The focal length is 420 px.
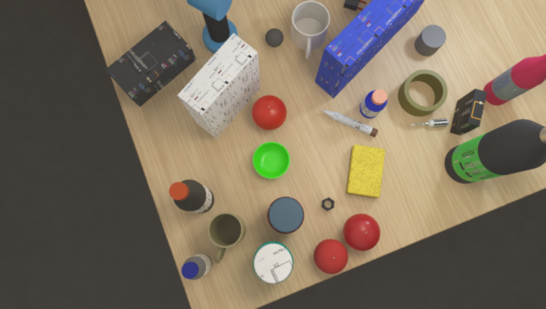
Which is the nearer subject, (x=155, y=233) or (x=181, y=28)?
(x=181, y=28)

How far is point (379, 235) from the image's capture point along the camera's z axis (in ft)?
2.825

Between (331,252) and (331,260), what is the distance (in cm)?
1.5

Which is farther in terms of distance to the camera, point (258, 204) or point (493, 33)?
point (493, 33)

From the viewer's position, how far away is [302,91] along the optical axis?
972mm

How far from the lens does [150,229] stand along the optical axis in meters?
1.512

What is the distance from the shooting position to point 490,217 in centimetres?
152.2

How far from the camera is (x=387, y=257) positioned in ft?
4.912

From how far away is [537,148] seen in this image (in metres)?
0.666

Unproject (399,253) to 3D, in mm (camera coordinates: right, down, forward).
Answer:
(454, 354, 1500)

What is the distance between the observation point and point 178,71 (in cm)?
96.4

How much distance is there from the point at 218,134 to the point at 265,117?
12.4 cm

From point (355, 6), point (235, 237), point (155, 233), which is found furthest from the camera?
point (155, 233)

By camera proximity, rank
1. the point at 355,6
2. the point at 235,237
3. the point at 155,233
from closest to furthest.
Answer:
the point at 235,237 < the point at 355,6 < the point at 155,233

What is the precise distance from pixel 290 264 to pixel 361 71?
479 mm

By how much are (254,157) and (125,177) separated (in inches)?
31.70

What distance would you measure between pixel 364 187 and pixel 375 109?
0.556ft

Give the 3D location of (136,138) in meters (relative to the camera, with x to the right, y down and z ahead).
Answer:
(-0.311, -0.037, 0.952)

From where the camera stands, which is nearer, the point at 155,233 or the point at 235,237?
the point at 235,237

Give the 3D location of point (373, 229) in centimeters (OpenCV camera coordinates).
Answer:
(20.3, 15.2, 85.0)

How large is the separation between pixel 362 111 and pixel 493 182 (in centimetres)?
33.2

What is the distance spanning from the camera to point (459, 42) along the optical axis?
3.262ft

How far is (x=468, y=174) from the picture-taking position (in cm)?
85.8
